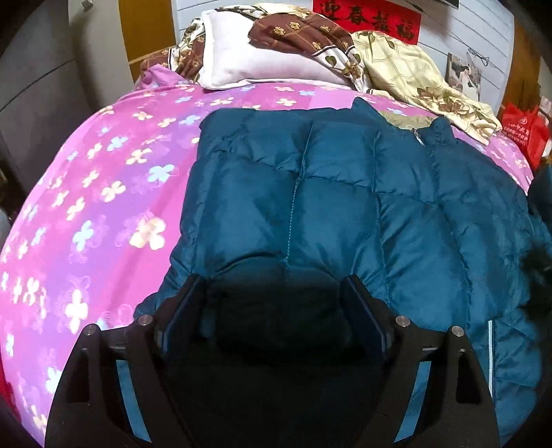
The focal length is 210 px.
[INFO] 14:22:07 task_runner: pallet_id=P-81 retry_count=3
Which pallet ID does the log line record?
The log line records pallet ID P-81.

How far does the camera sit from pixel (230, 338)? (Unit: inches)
I'd estimate 3.9 inches.

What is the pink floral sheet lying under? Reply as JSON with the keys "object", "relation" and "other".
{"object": "pink floral sheet", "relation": "under", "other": "teal quilted jacket"}

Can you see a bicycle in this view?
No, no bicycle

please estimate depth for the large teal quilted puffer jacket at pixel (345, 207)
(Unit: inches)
Approximately 5.3 inches.

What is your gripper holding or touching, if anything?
A dark teal quilted jacket

